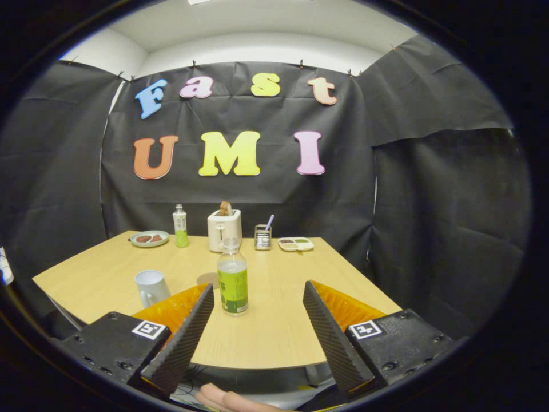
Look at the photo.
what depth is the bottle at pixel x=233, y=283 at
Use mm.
The depth at the bottle at pixel x=233, y=283 is 320 millimetres.

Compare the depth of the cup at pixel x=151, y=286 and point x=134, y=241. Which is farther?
Of the cup at pixel x=151, y=286 and point x=134, y=241, the more remote from the camera is point x=134, y=241.

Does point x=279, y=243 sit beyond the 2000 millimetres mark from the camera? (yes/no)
No

